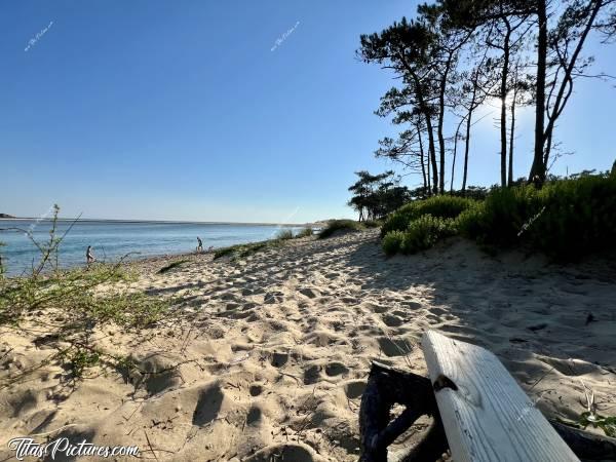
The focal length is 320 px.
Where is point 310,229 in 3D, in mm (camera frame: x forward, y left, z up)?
(19156, -152, 91)

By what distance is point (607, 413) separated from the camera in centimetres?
175

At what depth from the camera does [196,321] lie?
3.63 metres

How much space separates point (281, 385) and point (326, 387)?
331mm

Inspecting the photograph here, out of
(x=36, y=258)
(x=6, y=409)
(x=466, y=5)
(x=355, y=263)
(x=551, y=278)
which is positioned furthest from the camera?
(x=36, y=258)

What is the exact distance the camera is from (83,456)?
1.64 meters

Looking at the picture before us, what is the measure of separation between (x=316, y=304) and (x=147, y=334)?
6.69 feet

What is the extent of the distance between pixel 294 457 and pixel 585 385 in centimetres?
186

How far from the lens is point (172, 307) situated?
4270 mm

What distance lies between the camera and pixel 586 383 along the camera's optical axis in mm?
2051

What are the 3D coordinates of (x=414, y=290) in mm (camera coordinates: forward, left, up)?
(4695, -1539, -855)

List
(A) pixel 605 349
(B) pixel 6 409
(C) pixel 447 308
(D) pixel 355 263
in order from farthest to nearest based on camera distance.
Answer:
(D) pixel 355 263 → (C) pixel 447 308 → (A) pixel 605 349 → (B) pixel 6 409

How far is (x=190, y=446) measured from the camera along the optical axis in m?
1.74

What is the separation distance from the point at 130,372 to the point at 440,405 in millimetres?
2328

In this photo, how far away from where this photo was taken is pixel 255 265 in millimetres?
8125

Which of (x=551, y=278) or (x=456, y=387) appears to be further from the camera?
(x=551, y=278)

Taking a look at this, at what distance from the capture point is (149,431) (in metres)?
1.82

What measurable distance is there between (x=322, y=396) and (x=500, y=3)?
45.2 ft

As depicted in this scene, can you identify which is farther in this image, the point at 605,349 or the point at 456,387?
the point at 605,349

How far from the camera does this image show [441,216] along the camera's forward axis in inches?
349

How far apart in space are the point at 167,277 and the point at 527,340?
687 cm

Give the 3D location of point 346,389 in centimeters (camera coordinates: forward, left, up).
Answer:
(218, -26, -107)

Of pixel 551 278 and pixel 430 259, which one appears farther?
pixel 430 259
